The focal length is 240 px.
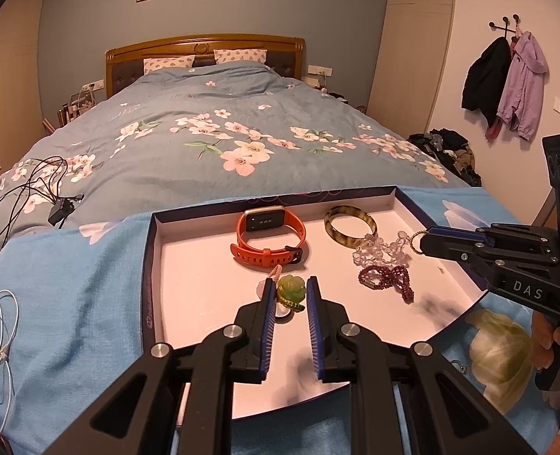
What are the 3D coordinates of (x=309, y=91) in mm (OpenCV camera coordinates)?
(188, -890, 1383)

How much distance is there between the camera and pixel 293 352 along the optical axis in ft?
0.509

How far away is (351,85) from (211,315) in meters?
2.647

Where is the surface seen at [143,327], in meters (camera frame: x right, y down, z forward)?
(-0.088, 0.064, 0.125)

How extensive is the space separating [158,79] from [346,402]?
75.89 inches

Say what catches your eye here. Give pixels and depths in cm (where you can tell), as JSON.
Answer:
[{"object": "brown bangle", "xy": [350, 225]}, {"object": "clear bead bracelet", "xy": [381, 246]}, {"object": "shallow white tray", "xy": [192, 268], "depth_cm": 20.3}, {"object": "green rose pendant", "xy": [289, 289], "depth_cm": 12.2}, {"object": "orange watch", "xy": [271, 237], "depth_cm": 24.1}, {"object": "purple bead bracelet", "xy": [388, 279]}]

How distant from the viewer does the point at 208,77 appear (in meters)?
1.402

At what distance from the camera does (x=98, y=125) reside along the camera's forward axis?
717 millimetres

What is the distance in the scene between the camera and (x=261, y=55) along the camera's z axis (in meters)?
1.589

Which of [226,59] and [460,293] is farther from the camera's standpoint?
[226,59]

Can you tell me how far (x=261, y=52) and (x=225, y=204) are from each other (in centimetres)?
196.1

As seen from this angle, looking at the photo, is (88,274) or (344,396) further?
(88,274)

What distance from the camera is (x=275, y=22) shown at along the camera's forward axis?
1.545m

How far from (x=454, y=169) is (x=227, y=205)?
5.152ft

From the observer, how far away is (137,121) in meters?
0.649

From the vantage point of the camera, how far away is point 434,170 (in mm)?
670

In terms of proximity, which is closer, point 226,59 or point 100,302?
point 100,302

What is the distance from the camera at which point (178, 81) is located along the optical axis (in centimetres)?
134.9
